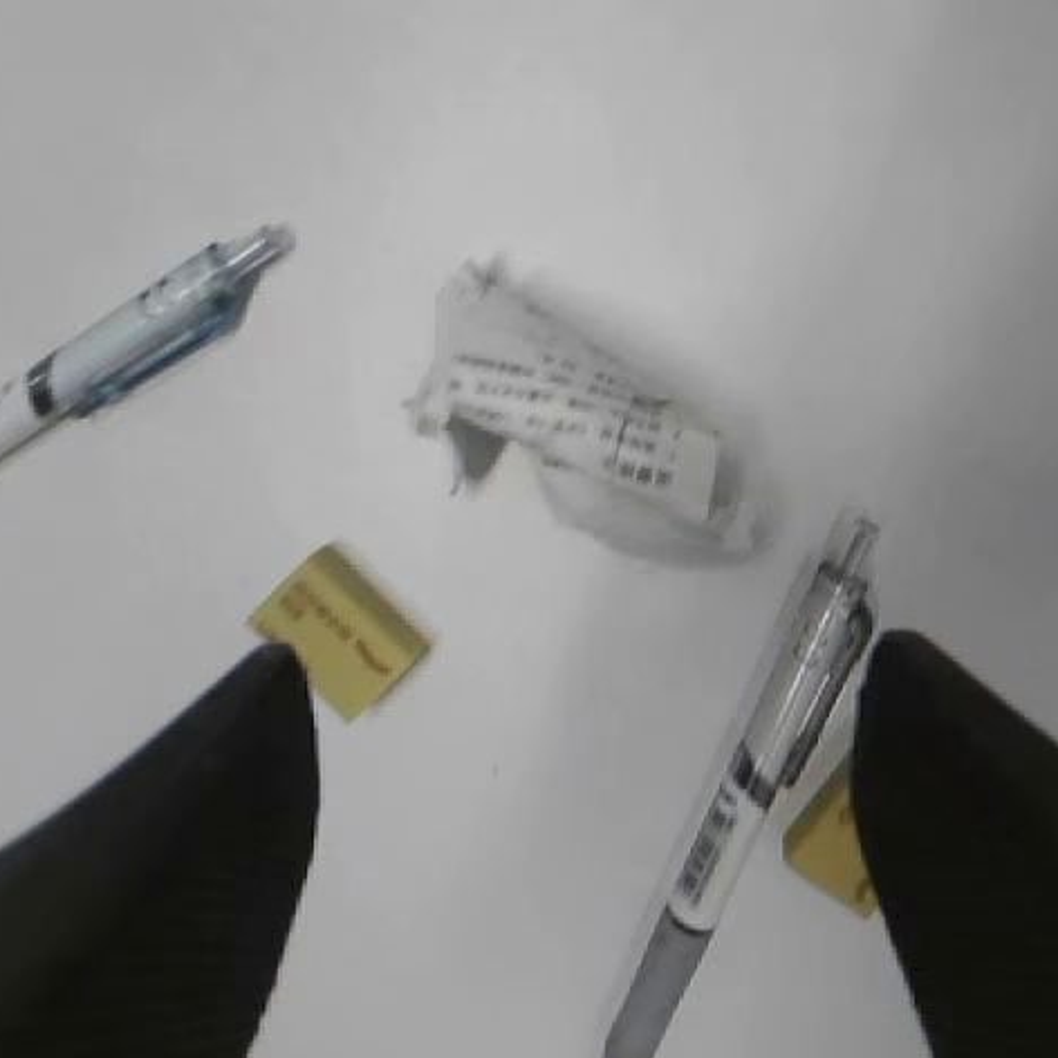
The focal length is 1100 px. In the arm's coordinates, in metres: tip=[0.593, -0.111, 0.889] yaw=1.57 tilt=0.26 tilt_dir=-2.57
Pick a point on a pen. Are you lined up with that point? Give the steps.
Pen: pixel (198, 303)
Going straight down, the gripper lands at: (648, 524)
Gap right in the picture: about -0.092 m
Gap up in the picture: about 0.041 m
Picture right, in the arm's axes = (cos(yaw), sin(yaw)) = (cos(1.57), sin(1.57)) = (0.001, 1.000)
Picture up, in the arm's axes = (-sin(yaw), cos(yaw)) = (-1.000, 0.001)
Move = gap right * picture right + gap up * picture up = -0.092 * (0.001, 1.000) + 0.041 * (-1.000, 0.001) = (-0.041, -0.092) m
Target = tip + move = (0.593, -0.111) + (-0.041, -0.092) = (0.552, -0.203) m
Length of the move = sqrt((-0.041)^2 + (-0.092)^2) = 0.101 m
Lined up (within 0.02 m)? 0.101 >= 0.02, so no
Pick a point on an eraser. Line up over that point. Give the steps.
Eraser: pixel (353, 637)
Going straight down, the gripper lands at: (648, 524)
Gap right in the picture: about -0.062 m
Gap up in the picture: about -0.027 m
Picture right, in the arm's axes = (cos(yaw), sin(yaw)) = (cos(1.57), sin(1.57)) = (0.001, 1.000)
Picture up, in the arm's axes = (-sin(yaw), cos(yaw)) = (-1.000, 0.001)
Move = gap right * picture right + gap up * picture up = -0.062 * (0.001, 1.000) + (-0.027) * (-1.000, 0.001) = (0.027, -0.062) m
Target = tip + move = (0.593, -0.111) + (0.027, -0.062) = (0.620, -0.173) m
Length of the move = sqrt(0.027^2 + (-0.062)^2) = 0.068 m
Lined up to begin with (within 0.02 m)? 0.068 >= 0.02, so no
